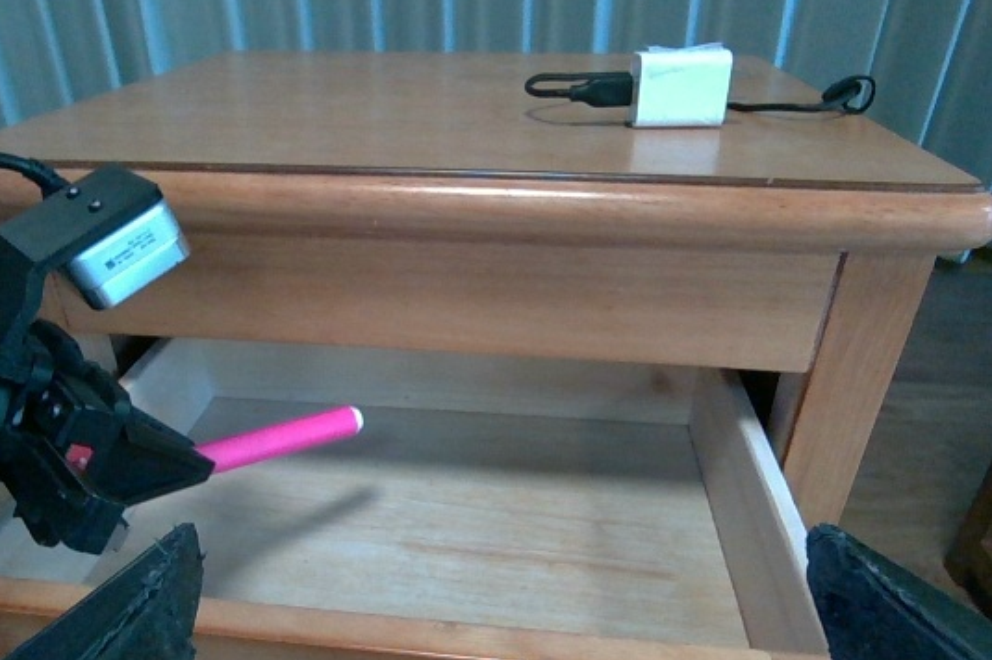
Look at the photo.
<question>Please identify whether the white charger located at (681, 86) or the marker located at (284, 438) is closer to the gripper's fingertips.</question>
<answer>marker</answer>
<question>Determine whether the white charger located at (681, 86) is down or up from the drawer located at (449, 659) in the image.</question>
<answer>up</answer>
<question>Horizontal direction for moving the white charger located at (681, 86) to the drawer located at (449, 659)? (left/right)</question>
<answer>left</answer>
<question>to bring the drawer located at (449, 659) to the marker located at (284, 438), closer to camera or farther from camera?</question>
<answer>farther</answer>
